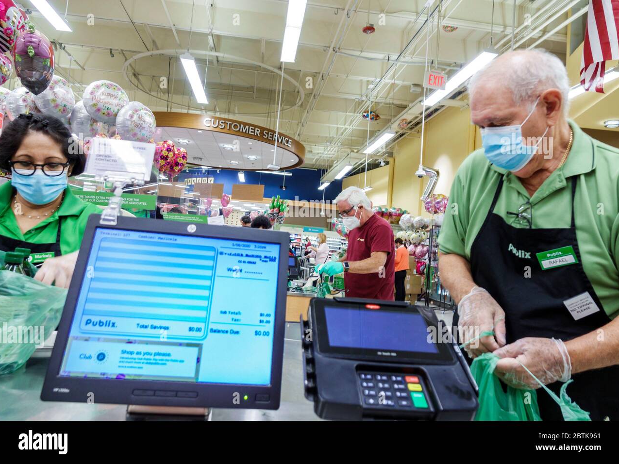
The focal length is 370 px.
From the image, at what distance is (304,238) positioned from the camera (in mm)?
14219

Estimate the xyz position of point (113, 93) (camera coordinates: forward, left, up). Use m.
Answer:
(2.59, 1.38, 0.97)

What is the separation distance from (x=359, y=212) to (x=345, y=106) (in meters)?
10.3

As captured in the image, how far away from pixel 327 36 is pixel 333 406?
9124mm

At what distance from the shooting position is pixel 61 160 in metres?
1.44

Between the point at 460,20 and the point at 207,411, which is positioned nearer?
the point at 207,411

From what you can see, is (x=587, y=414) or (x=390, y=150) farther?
(x=390, y=150)

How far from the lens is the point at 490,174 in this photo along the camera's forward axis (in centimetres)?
130

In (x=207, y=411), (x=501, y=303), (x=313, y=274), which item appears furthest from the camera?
(x=313, y=274)

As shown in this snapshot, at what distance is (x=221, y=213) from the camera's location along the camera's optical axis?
6.94m

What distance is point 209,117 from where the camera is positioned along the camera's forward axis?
901 cm

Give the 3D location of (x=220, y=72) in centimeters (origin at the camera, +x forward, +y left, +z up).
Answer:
(1113, 269, 483)

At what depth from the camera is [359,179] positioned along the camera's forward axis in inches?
798

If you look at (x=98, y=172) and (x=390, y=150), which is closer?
(x=98, y=172)

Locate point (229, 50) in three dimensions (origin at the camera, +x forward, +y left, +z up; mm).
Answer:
(9885, 2153, 4878)

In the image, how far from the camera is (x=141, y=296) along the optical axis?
74 cm

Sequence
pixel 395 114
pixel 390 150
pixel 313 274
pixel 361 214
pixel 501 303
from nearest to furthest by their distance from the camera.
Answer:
1. pixel 501 303
2. pixel 361 214
3. pixel 313 274
4. pixel 395 114
5. pixel 390 150

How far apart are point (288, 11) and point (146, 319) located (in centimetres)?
558

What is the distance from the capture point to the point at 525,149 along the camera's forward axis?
114 cm

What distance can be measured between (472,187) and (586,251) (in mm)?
441

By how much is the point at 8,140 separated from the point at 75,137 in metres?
0.23

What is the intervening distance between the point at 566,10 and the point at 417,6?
9.04 feet

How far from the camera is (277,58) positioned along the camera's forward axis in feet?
32.3
